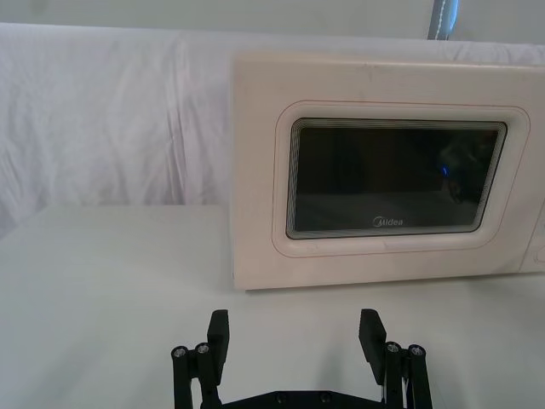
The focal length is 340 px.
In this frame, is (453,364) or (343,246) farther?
(343,246)

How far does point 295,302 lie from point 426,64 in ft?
0.879

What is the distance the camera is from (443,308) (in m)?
0.366

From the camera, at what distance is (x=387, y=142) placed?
1.072 ft

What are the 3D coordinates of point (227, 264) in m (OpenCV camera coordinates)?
(-0.061, 0.077, 0.442)

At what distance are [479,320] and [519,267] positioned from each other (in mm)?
120

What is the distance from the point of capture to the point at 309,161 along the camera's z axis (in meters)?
0.321

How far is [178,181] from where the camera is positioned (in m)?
0.671

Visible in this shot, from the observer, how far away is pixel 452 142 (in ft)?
1.112

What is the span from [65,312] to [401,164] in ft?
1.246

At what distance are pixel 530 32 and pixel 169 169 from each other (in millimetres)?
960

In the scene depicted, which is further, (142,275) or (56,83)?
(56,83)

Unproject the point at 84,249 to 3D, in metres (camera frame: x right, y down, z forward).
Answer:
(-0.265, 0.061, 0.468)

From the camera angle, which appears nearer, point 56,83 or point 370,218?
point 370,218

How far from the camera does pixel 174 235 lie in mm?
513

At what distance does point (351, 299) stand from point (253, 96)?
24.1 cm

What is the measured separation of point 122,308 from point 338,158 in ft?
0.904

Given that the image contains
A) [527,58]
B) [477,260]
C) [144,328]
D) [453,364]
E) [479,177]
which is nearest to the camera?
[453,364]

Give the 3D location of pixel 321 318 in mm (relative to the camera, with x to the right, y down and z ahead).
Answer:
(48, 117, 349)

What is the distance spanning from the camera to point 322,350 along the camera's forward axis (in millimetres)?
310

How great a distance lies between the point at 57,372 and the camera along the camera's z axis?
283mm

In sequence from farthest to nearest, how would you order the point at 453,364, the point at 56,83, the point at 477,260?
1. the point at 56,83
2. the point at 477,260
3. the point at 453,364

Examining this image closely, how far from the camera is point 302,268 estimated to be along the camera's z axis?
36.1cm
